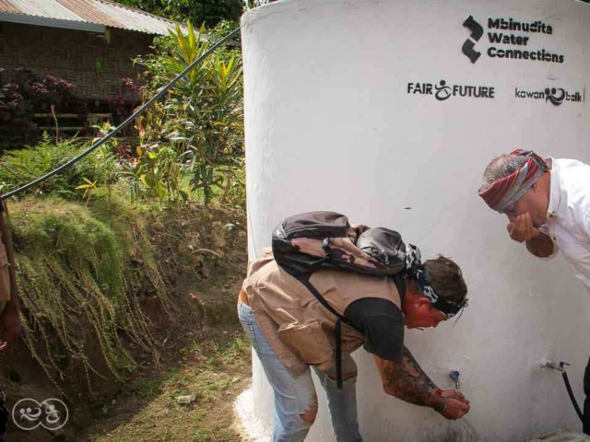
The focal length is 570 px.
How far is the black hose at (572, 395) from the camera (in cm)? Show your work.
Endpoints: (564, 362), (582, 422)
True size ~ 32.7 cm
Size in the image = sqrt((582 - 564)**2 + (422 - 362)**2) = 63 px
Depth = focal length * true size / size in the image = 570 * 32.7 / 63 = 295.9 cm
